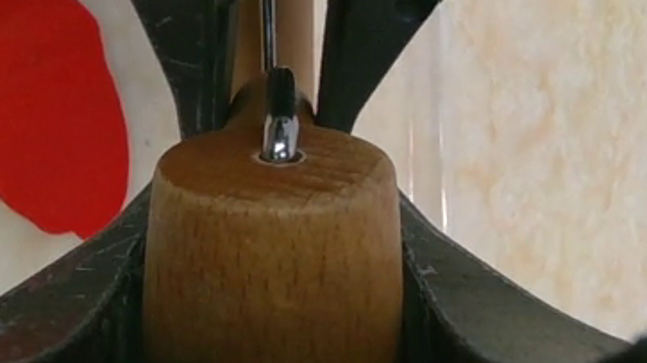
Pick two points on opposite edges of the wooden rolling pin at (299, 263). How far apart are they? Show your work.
Real size ≈ 3.1 cm
Edges: (145, 263), (401, 263)
Size in the image = 401 - 145 = 256 px
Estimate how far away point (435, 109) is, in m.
0.462
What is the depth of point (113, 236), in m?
0.108
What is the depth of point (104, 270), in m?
0.094
